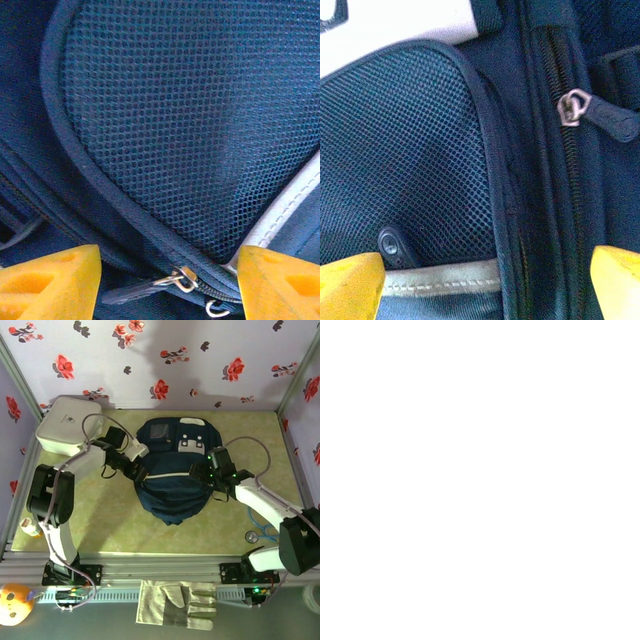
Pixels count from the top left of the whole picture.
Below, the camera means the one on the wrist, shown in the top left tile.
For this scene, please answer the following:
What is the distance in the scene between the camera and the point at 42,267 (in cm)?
7.4

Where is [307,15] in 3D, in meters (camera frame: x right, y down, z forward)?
(0.056, -0.055, 0.097)

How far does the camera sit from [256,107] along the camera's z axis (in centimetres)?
9.8

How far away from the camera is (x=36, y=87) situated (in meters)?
0.090

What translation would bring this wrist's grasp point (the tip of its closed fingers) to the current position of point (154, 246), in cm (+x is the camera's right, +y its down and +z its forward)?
(-0.5, 0.3, 0.5)

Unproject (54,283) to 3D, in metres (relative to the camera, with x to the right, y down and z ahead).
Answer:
(-0.027, 0.031, 0.066)

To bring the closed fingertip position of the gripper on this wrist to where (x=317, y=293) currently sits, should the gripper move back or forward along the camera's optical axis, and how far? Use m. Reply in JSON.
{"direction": "back", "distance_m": 0.026}

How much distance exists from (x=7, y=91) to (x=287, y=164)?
108 mm

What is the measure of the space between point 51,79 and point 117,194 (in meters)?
0.041

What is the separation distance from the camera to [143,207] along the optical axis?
9.2cm

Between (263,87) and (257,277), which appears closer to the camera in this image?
(257,277)

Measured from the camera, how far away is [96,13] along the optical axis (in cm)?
7.7

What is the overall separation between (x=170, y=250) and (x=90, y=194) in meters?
0.036

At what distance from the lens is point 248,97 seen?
9.7cm

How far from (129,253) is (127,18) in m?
0.083

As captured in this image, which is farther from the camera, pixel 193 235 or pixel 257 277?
pixel 193 235

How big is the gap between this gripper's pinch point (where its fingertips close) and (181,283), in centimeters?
2.2

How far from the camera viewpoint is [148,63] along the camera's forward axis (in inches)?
3.31

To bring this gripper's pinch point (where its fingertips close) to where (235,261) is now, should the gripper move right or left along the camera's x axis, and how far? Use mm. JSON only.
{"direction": "right", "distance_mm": 25}

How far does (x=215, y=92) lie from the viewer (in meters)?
0.093

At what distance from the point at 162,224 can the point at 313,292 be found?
50mm

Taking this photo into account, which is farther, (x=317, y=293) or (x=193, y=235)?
(x=193, y=235)

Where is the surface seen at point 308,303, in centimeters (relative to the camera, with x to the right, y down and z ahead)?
(3.3, 3.2, 5.7)

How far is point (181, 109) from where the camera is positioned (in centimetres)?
9.0
